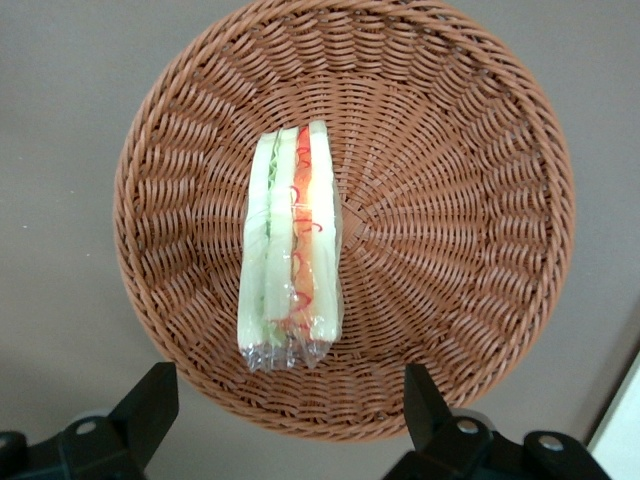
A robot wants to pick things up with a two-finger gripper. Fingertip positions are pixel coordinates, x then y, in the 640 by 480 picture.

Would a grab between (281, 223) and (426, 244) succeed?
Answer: No

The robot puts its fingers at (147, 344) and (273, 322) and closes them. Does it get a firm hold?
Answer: No

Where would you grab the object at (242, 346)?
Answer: [[227, 254], [357, 262]]

